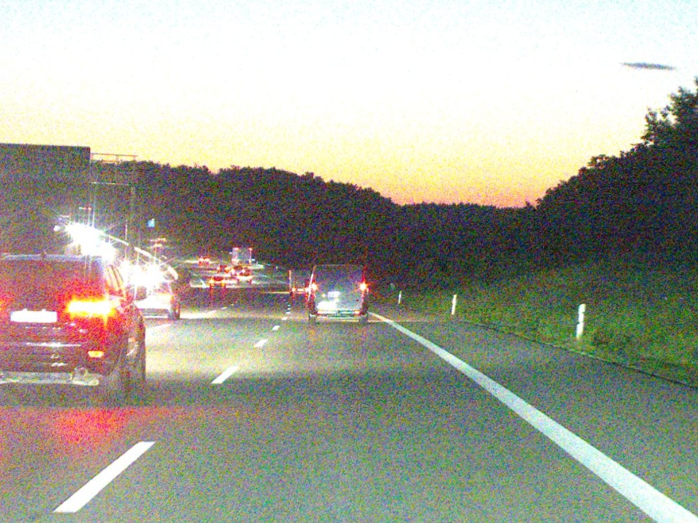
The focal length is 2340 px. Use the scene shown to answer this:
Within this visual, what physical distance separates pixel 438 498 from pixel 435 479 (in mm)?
1382

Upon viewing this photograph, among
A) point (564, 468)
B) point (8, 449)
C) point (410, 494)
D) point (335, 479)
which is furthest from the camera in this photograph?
point (8, 449)

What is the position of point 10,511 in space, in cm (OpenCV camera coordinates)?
(-215, 158, 1483)

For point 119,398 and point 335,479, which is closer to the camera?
point 335,479

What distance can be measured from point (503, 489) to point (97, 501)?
3048 millimetres

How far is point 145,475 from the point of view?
1766 cm

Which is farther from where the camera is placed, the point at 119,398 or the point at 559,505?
the point at 119,398

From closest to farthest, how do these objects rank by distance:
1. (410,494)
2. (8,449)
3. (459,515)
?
(459,515), (410,494), (8,449)

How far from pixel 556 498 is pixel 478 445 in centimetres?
472

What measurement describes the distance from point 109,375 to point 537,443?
5377mm

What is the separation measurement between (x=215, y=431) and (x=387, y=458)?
3.60m

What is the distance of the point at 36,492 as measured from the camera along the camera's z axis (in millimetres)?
16157

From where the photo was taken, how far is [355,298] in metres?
75.7

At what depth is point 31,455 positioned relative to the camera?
1907 cm

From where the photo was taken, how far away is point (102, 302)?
24.6 m

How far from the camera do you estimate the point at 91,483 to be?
16897mm

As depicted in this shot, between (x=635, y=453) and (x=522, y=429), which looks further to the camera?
(x=522, y=429)

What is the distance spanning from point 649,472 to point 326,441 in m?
3.98

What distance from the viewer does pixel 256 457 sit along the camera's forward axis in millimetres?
19345

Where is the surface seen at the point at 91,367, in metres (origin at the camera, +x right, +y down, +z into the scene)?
(-2.70, 1.10, 24.50)

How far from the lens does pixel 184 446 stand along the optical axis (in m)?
20.4

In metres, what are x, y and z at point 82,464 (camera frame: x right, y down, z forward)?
(-2.09, 1.59, 18.38)

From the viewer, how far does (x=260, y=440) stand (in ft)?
70.3
